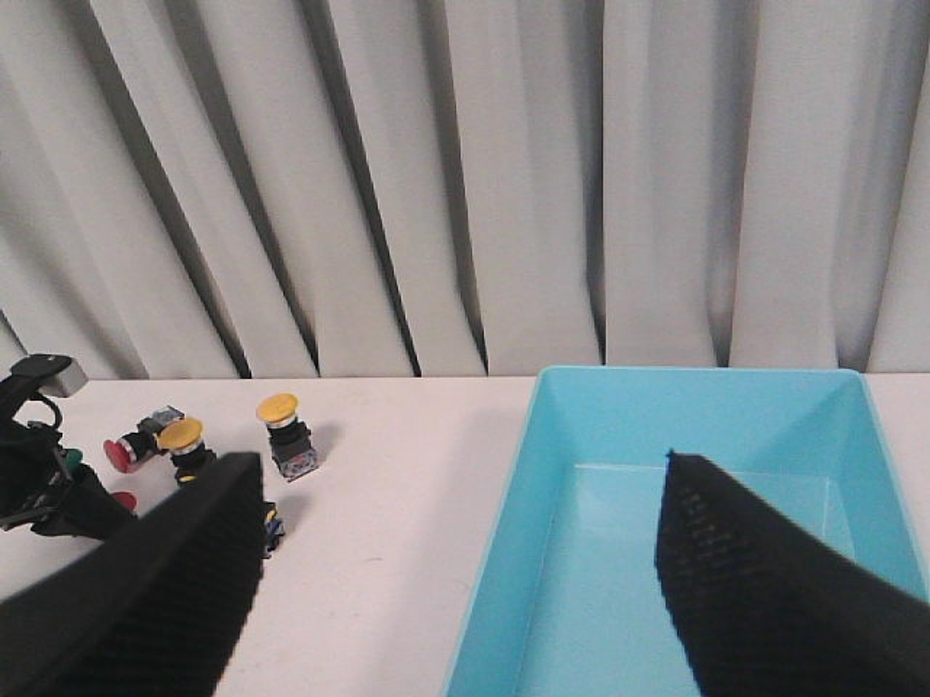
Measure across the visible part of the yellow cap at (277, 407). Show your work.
Actual size: about 3.7 cm
Edges: (258, 414), (296, 402)
Size in pixels = sqrt((296 - 258)^2 + (414 - 402)^2) = 40 px
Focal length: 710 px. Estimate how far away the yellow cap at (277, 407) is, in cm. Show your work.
Distance from the camera = focal length * actual size / size in pixels = 710 * 3.7 / 40 = 65.7 cm
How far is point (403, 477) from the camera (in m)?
0.675
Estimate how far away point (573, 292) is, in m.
0.700
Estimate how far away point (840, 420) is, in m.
0.535
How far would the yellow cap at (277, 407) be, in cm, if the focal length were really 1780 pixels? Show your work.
Distance from the camera = focal length * actual size / size in pixels = 1780 * 3.7 / 40 = 164.7 cm
